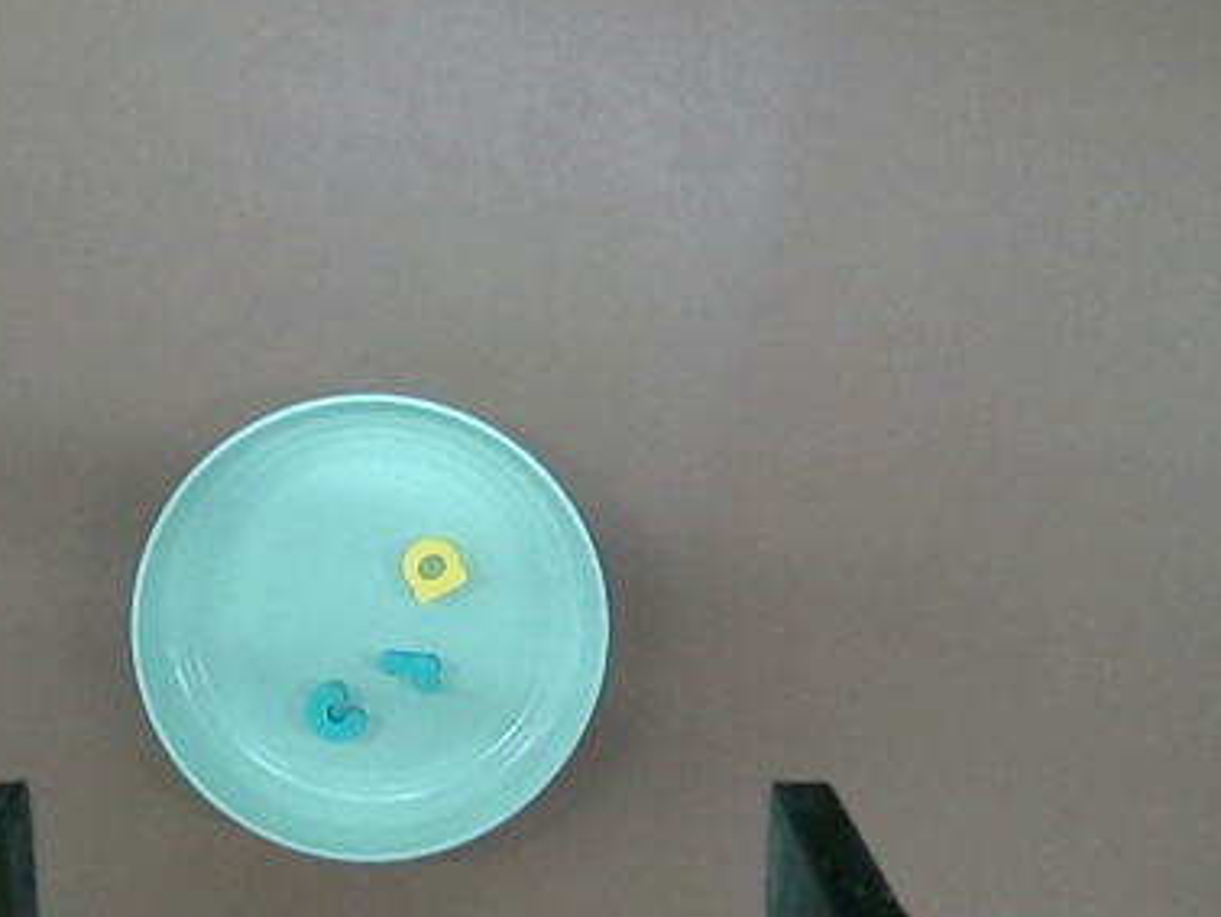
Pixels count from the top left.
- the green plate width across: 19.7 cm
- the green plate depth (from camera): 53.9 cm
